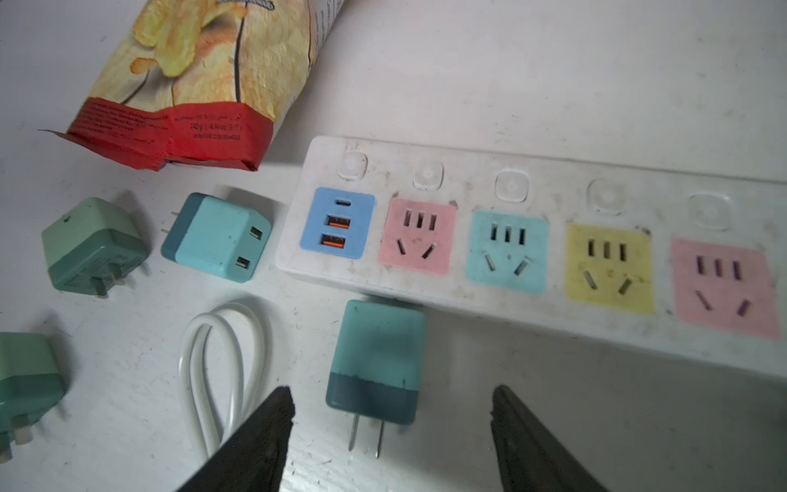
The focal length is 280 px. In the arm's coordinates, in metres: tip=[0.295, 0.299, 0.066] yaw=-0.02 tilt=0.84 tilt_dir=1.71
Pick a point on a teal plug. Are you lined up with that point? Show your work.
Teal plug: at (377, 354)
Going straight down, the gripper lands at: (400, 389)
Offset right in the image ≈ -0.010 m
Offset up in the image ≈ 0.014 m
Image right, in the arm's axes = (cos(yaw), sin(yaw)) = (cos(-0.02), sin(-0.02)) = (1.000, -0.020)
Image up, in the arm's axes = (-sin(yaw), cos(yaw)) = (0.020, 1.000)
Move = offset right · image right + offset up · image up = -0.010 · (1.000, -0.020) + 0.014 · (0.020, 1.000) = (-0.010, 0.014) m
New position = tip + move = (0.295, 0.299) + (-0.010, 0.014) = (0.285, 0.313) m
Length of the move = √((-0.010)² + 0.014²) = 0.017 m
Lined up (within 0.02 m)? 0.017 < 0.02, so yes
